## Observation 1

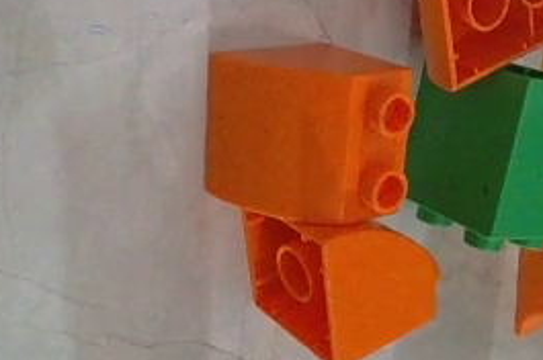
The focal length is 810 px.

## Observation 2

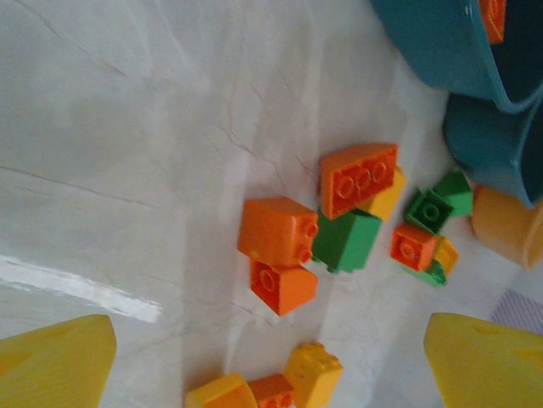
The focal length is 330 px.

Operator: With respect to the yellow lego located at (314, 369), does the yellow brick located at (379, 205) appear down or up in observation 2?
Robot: up
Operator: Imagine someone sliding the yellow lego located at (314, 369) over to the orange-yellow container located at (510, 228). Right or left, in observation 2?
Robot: right
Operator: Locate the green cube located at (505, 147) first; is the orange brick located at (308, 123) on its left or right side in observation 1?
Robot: left
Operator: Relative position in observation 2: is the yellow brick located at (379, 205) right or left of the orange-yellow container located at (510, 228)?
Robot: left
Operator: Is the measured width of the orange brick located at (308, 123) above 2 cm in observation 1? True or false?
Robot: True.
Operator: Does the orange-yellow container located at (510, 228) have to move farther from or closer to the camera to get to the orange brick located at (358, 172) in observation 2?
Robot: closer
